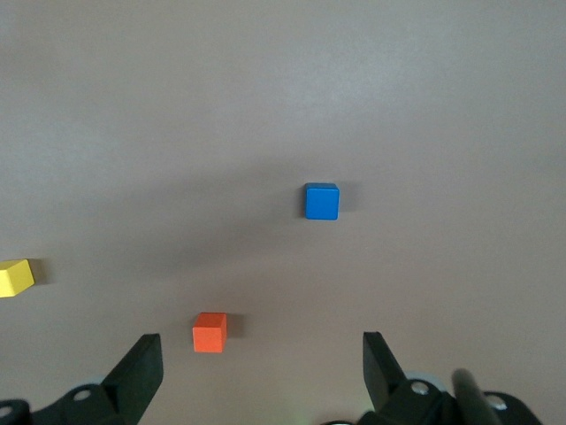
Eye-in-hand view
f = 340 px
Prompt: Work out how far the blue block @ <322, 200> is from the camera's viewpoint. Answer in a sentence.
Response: In this image, the depth of the blue block @ <322, 200> is roughly 52.2 cm.

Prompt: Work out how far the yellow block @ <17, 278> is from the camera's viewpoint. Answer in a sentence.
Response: In this image, the depth of the yellow block @ <17, 278> is roughly 58.6 cm.

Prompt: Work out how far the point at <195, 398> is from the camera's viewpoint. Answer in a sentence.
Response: In this image, the depth of the point at <195, 398> is roughly 68.6 cm.

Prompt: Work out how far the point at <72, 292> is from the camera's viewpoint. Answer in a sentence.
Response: In this image, the depth of the point at <72, 292> is roughly 63.1 cm.

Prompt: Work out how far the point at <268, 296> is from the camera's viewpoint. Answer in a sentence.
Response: In this image, the depth of the point at <268, 296> is roughly 61.9 cm.

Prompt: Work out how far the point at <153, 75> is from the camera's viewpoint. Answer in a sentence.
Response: In this image, the depth of the point at <153, 75> is roughly 52.4 cm.

